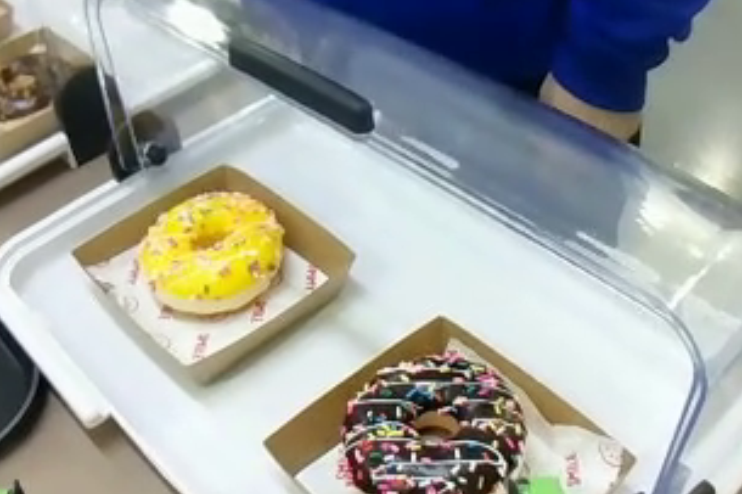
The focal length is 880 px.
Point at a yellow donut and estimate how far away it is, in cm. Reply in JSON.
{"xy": [212, 254], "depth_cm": 53.9}
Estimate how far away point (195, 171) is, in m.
0.65
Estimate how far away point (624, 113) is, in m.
0.73
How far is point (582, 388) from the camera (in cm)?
48.0
